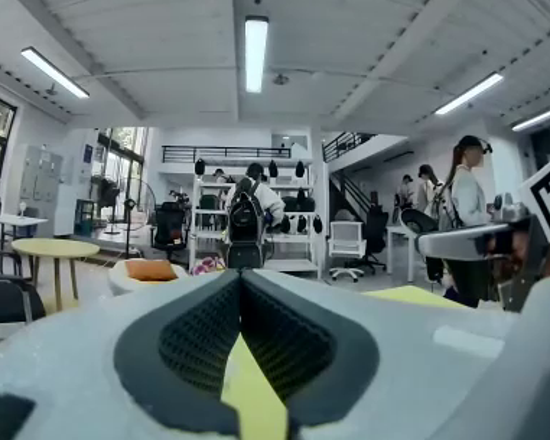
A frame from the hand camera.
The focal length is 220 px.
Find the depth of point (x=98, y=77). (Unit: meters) Somewhere near 1.914 meters.
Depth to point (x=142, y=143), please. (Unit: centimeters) Point (x=142, y=143) sits about 425.5 centimeters away.
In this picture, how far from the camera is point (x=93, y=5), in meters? Its depth is about 0.929 meters.
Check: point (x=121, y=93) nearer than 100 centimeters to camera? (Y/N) N
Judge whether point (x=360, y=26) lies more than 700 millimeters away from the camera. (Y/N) Y
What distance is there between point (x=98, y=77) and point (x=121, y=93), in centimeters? My estimate is 60.7 centimeters.
